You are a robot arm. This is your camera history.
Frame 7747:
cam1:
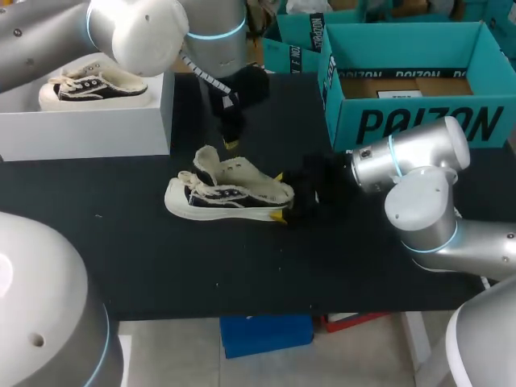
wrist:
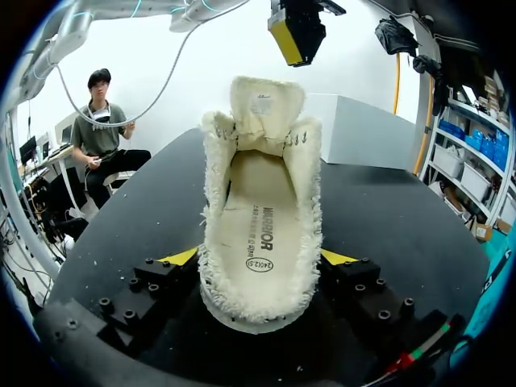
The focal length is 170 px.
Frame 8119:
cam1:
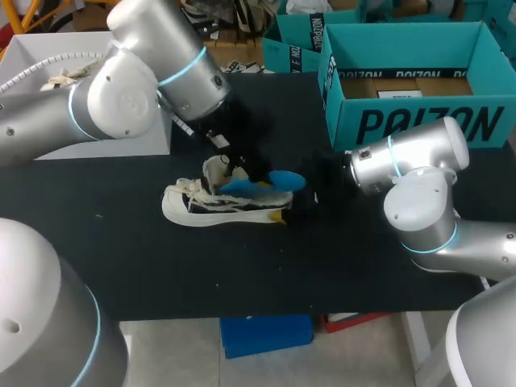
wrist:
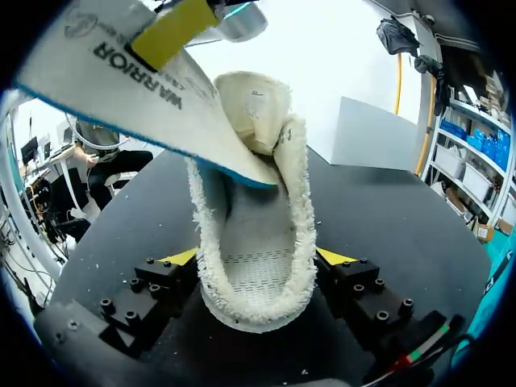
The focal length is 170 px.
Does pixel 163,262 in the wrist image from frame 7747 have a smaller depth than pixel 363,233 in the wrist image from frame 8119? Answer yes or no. yes
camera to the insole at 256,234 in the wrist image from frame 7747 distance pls 12.0 cm
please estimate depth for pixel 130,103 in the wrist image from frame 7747 113.7 cm
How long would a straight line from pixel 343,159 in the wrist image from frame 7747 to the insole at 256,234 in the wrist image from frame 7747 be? 29.1 cm
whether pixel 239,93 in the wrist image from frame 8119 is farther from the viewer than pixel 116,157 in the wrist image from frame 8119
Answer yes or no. no
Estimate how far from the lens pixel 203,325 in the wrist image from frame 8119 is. 8.1 cm
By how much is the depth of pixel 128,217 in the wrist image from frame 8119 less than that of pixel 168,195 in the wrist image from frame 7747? 4.2 cm
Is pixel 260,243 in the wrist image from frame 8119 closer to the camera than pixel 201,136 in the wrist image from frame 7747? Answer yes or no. yes
